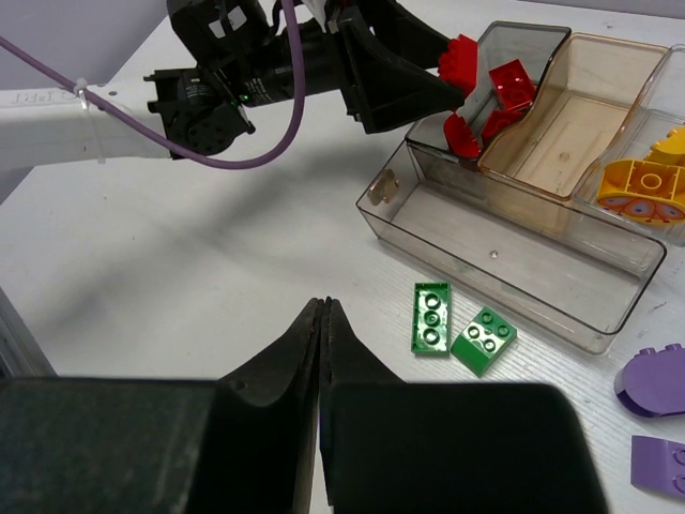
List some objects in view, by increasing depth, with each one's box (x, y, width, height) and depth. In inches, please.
purple toy block: [630, 436, 55, 64], 10.6 in
purple toy block: [614, 344, 71, 74], 10.8 in
yellow toy block: [596, 160, 89, 65], 12.6 in
clear plastic organizer: [573, 45, 112, 201], 12.8 in
green toy block: [451, 307, 66, 70], 13.4 in
clear plastic organizer: [357, 142, 309, 212], 13.8 in
green toy block: [411, 283, 40, 71], 14.5 in

